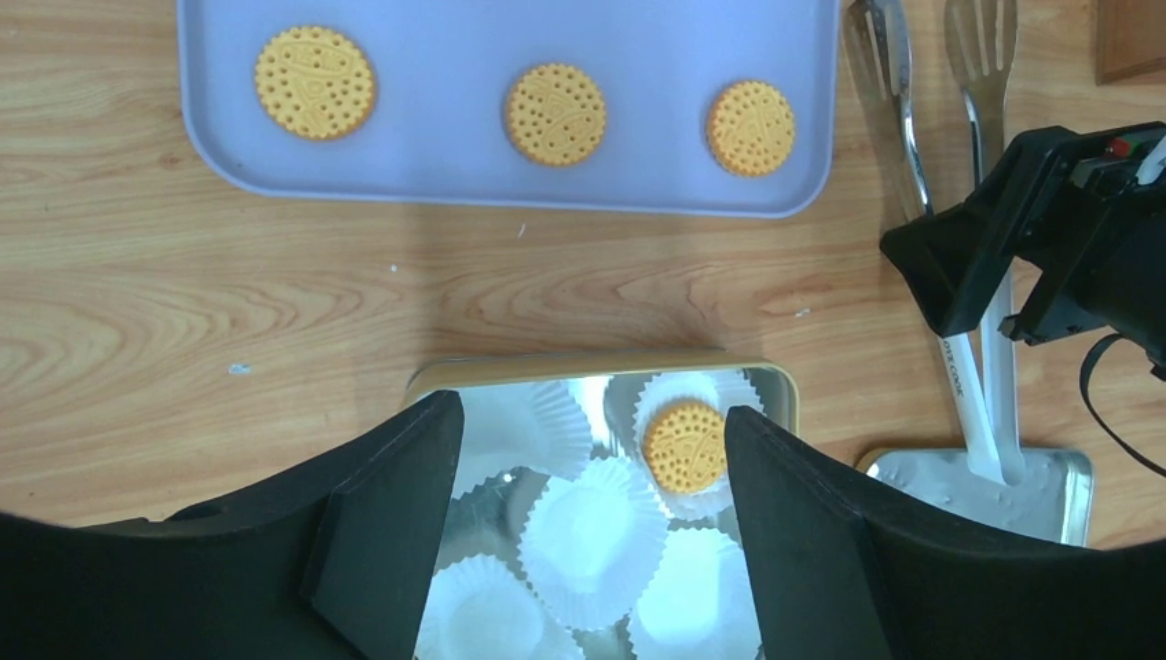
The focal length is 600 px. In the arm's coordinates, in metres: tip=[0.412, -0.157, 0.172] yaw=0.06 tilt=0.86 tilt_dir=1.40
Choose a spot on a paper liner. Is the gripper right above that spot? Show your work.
Paper liner: at (594, 536)
Going straight down, the gripper lands at: (527, 365)
Error right in the image: about 0.036 m
Error up in the image: about -0.087 m
Image right, in the arm's axes = (cos(yaw), sin(yaw)) = (cos(0.06), sin(0.06)) = (0.998, 0.060)
Image up, in the arm's axes = (-sin(yaw), cos(yaw)) = (-0.060, 0.998)
Move = error right * image right + error up * image up = 0.036 * (0.998, 0.060) + (-0.087) * (-0.060, 0.998) = (0.041, -0.085) m
Target = tip + move = (0.412, -0.157) + (0.041, -0.085) = (0.453, -0.242) m
Length of the move = sqrt(0.041^2 + (-0.085)^2) = 0.094 m
Lined up (within 0.02 m)? 0.094 >= 0.02, so no
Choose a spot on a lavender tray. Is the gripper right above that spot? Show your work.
Lavender tray: at (521, 193)
Going straight down, the gripper lands at: (527, 365)
Error right in the image: about 0.000 m
Error up in the image: about 0.081 m
Image right, in the arm's axes = (cos(yaw), sin(yaw)) = (cos(0.06), sin(0.06)) = (0.998, 0.060)
Image up, in the arm's axes = (-sin(yaw), cos(yaw)) = (-0.060, 0.998)
Move = error right * image right + error up * image up = 0.000 * (0.998, 0.060) + 0.081 * (-0.060, 0.998) = (-0.005, 0.081) m
Target = tip + move = (0.412, -0.157) + (-0.005, 0.081) = (0.407, -0.076) m
Length of the move = sqrt((-0.005)^2 + 0.081^2) = 0.081 m
Lined up (within 0.02 m)? 0.081 >= 0.02, so no
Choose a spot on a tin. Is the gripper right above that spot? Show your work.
Tin: at (769, 377)
Going straight down, the gripper lands at: (527, 365)
Error right in the image: about 0.115 m
Error up in the image: about -0.007 m
Image right, in the arm's axes = (cos(yaw), sin(yaw)) = (cos(0.06), sin(0.06)) = (0.998, 0.060)
Image up, in the arm's axes = (-sin(yaw), cos(yaw)) = (-0.060, 0.998)
Move = error right * image right + error up * image up = 0.115 * (0.998, 0.060) + (-0.007) * (-0.060, 0.998) = (0.115, 0.000) m
Target = tip + move = (0.412, -0.157) + (0.115, 0.000) = (0.527, -0.157) m
Length of the move = sqrt(0.115^2 + 0.000^2) = 0.115 m
Lined up (within 0.02 m)? 0.115 >= 0.02, so no
